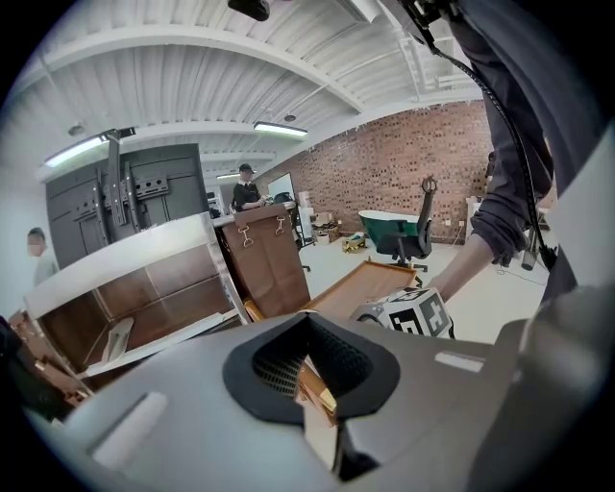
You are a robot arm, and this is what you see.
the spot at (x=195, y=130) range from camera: 1.74 meters
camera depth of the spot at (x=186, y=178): 0.77 meters
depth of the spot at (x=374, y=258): 2.19 meters
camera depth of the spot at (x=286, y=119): 2.05 meters
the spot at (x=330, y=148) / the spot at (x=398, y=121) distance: 1.61 meters
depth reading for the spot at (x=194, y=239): 0.31 meters
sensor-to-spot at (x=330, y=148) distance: 3.07 meters
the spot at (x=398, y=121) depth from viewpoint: 1.91 meters
